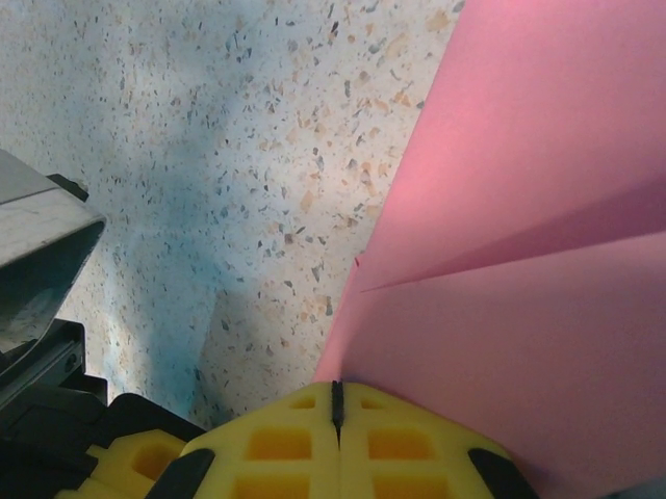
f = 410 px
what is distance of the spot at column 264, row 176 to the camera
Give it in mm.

110

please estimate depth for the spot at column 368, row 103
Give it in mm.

86

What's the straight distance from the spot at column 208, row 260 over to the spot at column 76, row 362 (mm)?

55

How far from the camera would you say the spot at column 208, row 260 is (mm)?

131

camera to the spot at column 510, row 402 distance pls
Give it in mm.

65

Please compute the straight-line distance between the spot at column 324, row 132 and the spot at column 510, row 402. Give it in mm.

68

